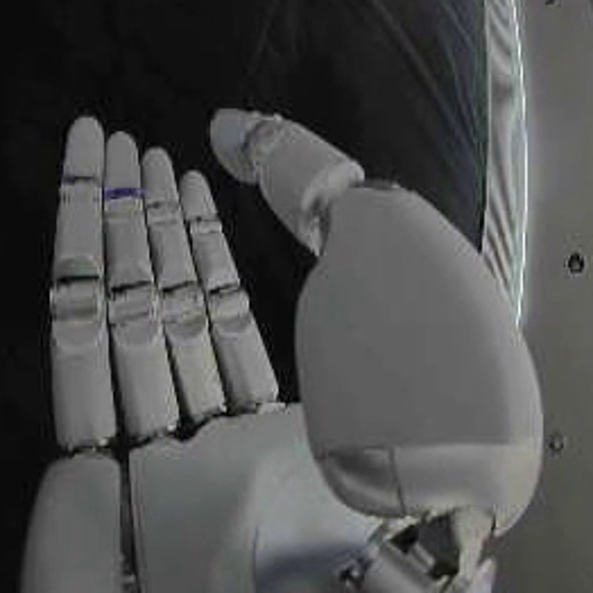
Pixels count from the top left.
What's the depth to point (514, 26)?
approx. 1.478 m
Range to point (354, 150)?
approx. 0.864 m
At what distance from the camera does point (388, 23) appear?
approx. 0.919 m
Checking: how far is point (361, 96) from my camera right now?
approx. 0.865 m
Find the distance between point (361, 96) and point (394, 7).
approx. 0.442 m
